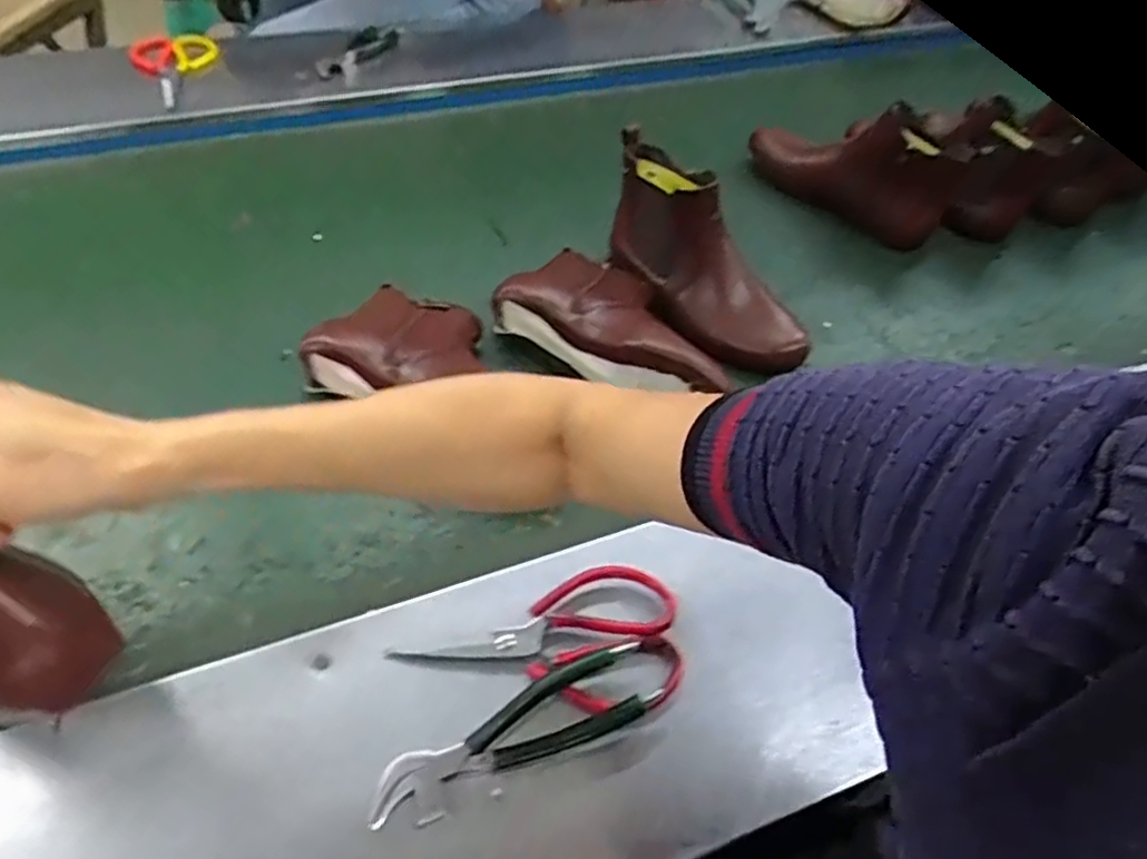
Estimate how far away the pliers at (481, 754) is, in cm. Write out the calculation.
Edges: (368, 828), (635, 695)
Physical size across the view ≈ 19.6 cm
Size in pixels = sqrt((635 - 368)^2 + (828 - 695)^2) = 298 px
Focal length ≈ 750 px
Distance = focal length * physical size / size in pixels = 750 * 19.6 / 298 = 49.3 cm
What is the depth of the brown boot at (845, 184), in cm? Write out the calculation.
Edges: (753, 130), (939, 226)
Physical size across the view ≈ 25.7 cm
Size in pixels = sqrt((939 - 753)^2 + (226 - 130)^2) = 209 px
Distance = focal length * physical size / size in pixels = 750 * 25.7 / 209 = 92.2 cm
